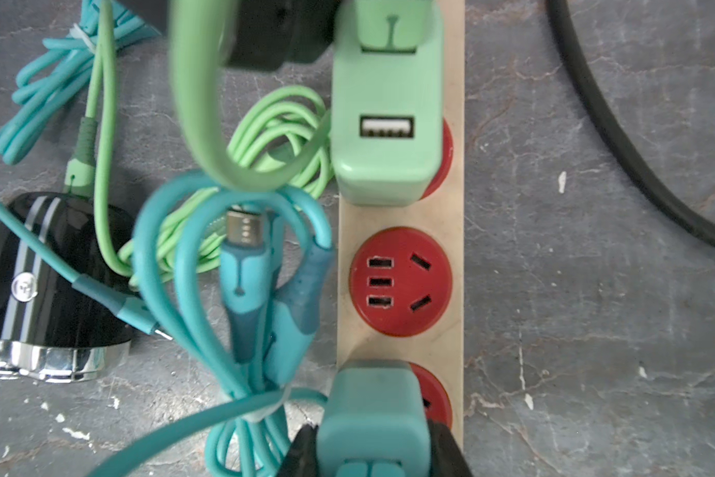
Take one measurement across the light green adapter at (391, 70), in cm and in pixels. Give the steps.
True size ≈ 2.5 cm
Endpoints: (333, 70), (443, 71)
Size in pixels = √((443 - 333)² + (71 - 70)²) = 110 px
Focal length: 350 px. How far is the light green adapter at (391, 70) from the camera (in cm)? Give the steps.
Distance from the camera = focal length × true size / size in pixels = 350 × 2.5 / 110 = 8.0 cm
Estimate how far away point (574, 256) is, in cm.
15.0
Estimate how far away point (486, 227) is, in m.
0.15
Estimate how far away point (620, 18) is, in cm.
15.2
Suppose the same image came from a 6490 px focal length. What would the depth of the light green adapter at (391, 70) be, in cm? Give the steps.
Distance from the camera = focal length × true size / size in pixels = 6490 × 2.5 / 110 = 147.5 cm
